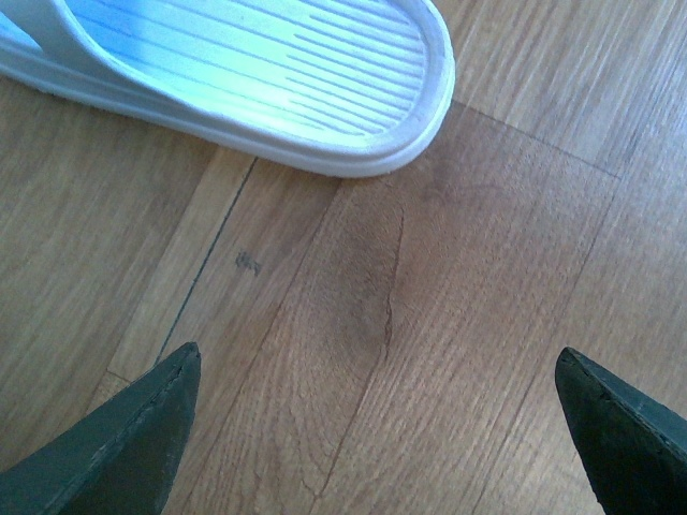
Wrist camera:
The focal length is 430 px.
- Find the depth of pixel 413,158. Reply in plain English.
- In this image, the depth of pixel 413,158 is roughly 7.4 inches.
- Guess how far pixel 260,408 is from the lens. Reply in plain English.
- From where the picture was taken, pixel 260,408 is about 7.1 inches away.
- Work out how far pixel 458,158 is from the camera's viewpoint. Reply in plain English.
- Looking through the camera, pixel 458,158 is about 7.5 inches away.
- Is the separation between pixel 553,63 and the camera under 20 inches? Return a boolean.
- true
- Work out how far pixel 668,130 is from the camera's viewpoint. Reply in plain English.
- Pixel 668,130 sits 7.6 inches from the camera.
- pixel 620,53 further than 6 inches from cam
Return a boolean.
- true
